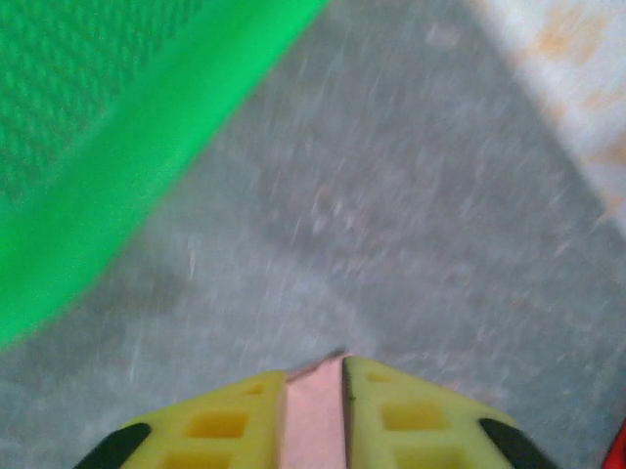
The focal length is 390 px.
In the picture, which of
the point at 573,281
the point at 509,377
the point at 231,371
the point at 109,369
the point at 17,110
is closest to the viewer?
the point at 17,110

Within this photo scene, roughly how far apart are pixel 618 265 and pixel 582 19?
0.908ft

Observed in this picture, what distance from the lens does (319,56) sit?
0.26 meters

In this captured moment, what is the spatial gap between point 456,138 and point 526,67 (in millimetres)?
115

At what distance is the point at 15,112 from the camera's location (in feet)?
0.59

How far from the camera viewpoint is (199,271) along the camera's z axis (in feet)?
0.74

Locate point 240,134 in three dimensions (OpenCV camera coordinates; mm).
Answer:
(-42, -62, 236)

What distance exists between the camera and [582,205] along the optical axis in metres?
0.40

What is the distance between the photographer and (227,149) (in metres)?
0.23

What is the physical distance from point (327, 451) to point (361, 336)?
8.3 cm

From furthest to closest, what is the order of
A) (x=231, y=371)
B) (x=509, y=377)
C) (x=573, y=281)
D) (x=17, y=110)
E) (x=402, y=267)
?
(x=573, y=281) → (x=509, y=377) → (x=402, y=267) → (x=231, y=371) → (x=17, y=110)

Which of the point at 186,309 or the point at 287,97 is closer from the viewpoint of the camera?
the point at 186,309

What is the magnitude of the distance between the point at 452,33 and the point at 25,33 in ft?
0.96

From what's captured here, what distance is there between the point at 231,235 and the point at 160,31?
0.12 meters

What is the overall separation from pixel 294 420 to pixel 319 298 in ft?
0.27

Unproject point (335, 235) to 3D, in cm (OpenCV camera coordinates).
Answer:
(1.9, 0.0, 26.7)

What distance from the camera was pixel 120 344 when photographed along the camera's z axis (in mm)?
209

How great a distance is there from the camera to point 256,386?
0.08m

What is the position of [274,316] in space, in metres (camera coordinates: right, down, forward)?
(-0.022, 0.052, 0.249)

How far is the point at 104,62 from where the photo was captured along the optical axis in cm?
19.7

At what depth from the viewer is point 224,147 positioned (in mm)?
231

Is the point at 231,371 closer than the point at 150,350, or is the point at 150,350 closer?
the point at 150,350

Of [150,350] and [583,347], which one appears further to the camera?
[583,347]
